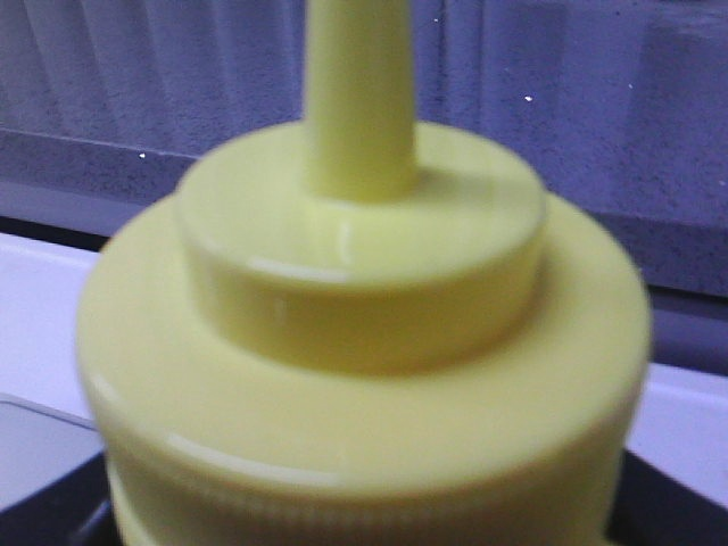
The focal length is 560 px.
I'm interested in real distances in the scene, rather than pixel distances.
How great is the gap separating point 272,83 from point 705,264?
0.347 m

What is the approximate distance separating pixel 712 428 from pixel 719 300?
0.066 metres

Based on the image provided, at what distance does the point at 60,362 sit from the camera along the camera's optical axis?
0.340 meters

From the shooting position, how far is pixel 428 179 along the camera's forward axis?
67 mm

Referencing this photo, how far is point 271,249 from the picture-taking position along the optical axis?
0.056 metres

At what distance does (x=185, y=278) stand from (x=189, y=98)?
0.420 m

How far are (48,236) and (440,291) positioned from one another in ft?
1.548

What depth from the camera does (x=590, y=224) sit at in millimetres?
78

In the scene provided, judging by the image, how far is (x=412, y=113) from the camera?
2.44 inches

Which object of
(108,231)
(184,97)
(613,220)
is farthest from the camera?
(184,97)

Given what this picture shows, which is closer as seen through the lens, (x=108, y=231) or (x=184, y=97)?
(x=108, y=231)

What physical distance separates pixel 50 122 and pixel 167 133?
9.6 cm

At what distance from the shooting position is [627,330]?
0.062 metres

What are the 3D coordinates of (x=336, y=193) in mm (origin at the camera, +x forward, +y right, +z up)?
(62, -3, 7)

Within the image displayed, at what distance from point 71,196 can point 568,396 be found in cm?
42.8

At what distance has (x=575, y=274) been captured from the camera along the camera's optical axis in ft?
0.224

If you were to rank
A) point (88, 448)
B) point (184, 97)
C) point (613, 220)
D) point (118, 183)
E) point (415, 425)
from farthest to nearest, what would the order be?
point (184, 97)
point (118, 183)
point (613, 220)
point (88, 448)
point (415, 425)

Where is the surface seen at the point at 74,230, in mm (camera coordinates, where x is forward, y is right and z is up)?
(435, -220, 23)

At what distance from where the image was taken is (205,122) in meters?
0.400

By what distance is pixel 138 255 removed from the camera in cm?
6.9

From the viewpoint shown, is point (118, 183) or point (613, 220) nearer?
point (613, 220)

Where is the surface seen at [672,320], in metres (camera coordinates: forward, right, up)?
(0.313, 0.173, -0.034)

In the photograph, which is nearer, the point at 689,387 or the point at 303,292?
the point at 303,292
